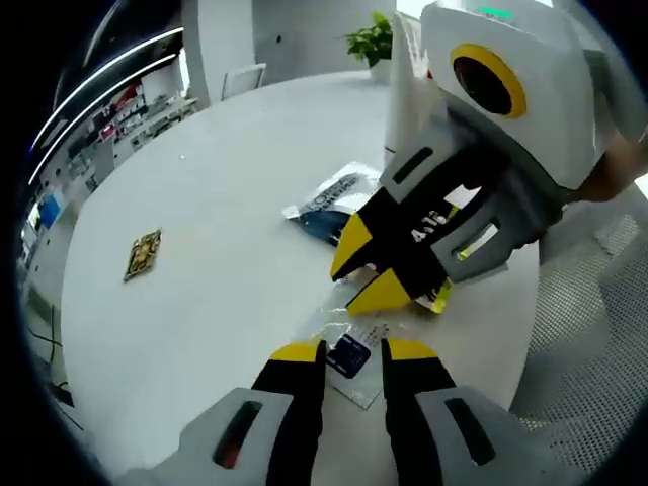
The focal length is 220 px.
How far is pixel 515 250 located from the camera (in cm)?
16.9

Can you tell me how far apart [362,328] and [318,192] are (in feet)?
0.468

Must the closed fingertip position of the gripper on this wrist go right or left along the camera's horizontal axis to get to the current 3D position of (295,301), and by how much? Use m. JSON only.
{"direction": "left", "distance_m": 0.033}

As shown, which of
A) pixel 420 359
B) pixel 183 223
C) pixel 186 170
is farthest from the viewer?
pixel 186 170

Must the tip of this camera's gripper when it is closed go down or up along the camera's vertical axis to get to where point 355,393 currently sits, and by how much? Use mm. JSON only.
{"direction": "down", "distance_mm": 35}

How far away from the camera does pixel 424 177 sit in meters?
0.097

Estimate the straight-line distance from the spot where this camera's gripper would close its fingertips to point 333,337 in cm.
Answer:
0.9

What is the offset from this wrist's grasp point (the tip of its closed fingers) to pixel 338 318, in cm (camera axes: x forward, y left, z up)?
(1.2, 0.2, 0.4)

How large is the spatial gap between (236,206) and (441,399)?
0.772 feet

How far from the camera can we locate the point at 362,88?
0.622 meters

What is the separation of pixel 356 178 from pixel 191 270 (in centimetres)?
19.3

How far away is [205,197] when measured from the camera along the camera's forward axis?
0.725 ft

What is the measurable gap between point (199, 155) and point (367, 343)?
0.414 m

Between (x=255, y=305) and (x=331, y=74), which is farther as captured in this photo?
(x=331, y=74)

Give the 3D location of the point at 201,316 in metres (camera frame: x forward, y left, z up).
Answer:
(0.132, 0.111, -0.052)

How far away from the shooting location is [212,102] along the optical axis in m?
1.638

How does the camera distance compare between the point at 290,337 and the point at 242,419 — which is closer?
the point at 242,419

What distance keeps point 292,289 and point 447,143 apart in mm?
135

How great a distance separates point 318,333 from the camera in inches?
5.11

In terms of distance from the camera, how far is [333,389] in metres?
0.108

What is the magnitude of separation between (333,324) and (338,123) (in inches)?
14.12

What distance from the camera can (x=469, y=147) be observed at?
0.262 ft

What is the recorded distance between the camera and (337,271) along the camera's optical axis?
13.4cm

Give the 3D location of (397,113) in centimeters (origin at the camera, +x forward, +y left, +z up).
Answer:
(17.6, -5.1, 13.2)

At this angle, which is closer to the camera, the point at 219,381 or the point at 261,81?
the point at 219,381

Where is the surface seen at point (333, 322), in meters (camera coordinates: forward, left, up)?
(0.135, 0.008, -0.048)

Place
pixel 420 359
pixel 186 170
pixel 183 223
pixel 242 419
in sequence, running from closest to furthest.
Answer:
pixel 242 419, pixel 420 359, pixel 183 223, pixel 186 170
